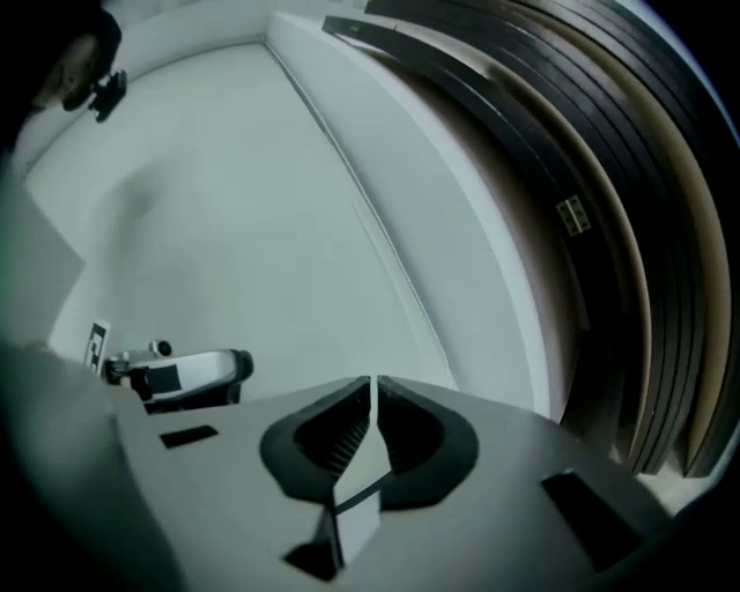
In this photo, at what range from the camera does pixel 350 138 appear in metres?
0.33

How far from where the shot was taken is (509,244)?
213mm

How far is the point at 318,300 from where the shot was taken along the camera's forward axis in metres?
0.33

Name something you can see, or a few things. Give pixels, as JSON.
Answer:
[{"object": "cord", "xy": [414, 295]}]

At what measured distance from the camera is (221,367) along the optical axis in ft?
0.32

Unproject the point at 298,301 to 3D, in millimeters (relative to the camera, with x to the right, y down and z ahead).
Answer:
(-138, 18, 322)

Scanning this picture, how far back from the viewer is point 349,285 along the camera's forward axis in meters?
0.36

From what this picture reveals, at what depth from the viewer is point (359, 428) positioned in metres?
0.09

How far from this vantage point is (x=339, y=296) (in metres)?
0.35

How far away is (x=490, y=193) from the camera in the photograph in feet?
0.69
